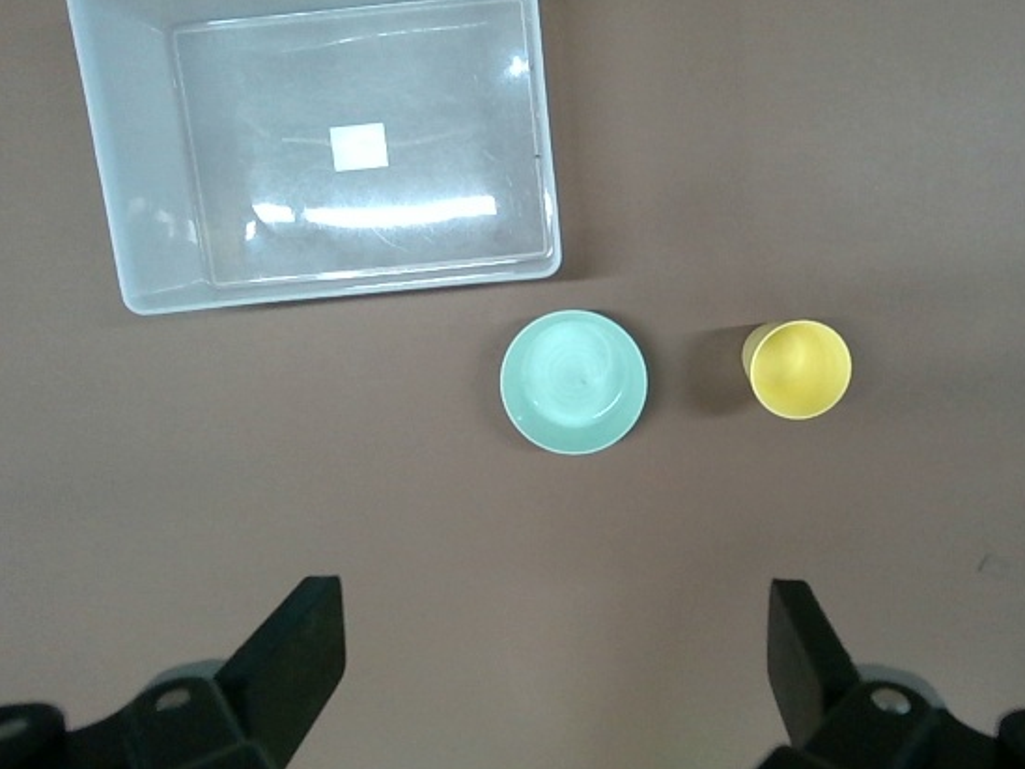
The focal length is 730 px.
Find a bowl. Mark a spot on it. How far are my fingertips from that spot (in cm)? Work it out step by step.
Where the fingertips would meet: pixel (556, 623), depth ≈ 16.4 cm
Bowl: pixel (574, 383), depth ≈ 62.9 cm
Ahead = object depth - fingertip depth = 62.9 - 16.4 = 46.5 cm
Right of the fingertips ≈ -1.3 cm
Down from the fingertips ≈ -3.3 cm
Total distance = sqrt(ahead^2 + right^2 + down^2) = sqrt(46.5^2 + (-1.3)^2 + (-3.3)^2) = 46.6 cm
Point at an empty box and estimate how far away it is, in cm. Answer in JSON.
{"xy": [111, 118], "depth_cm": 51.5}
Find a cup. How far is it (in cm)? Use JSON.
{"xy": [800, 368], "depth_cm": 61.5}
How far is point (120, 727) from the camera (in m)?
0.101
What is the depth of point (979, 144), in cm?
60.6
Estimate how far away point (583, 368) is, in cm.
62.8
